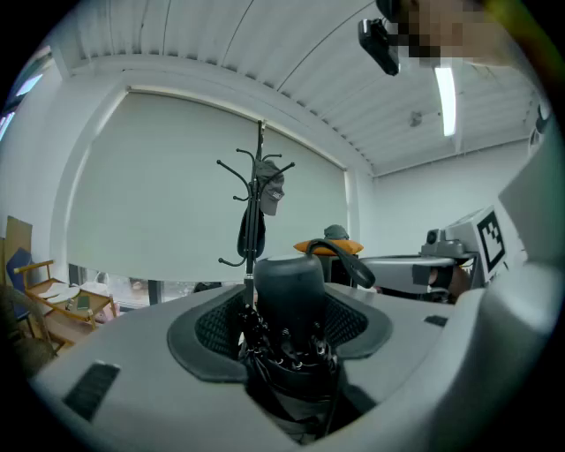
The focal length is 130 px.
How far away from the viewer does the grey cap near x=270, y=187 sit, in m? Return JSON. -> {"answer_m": 0.624}
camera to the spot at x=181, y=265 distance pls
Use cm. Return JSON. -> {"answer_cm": 88.9}
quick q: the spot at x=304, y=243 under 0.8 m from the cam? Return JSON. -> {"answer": false}
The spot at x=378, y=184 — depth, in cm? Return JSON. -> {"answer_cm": 260.2}
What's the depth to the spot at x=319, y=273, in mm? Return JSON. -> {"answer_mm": 75}
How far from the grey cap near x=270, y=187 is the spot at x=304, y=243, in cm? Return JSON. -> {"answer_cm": 69.4}
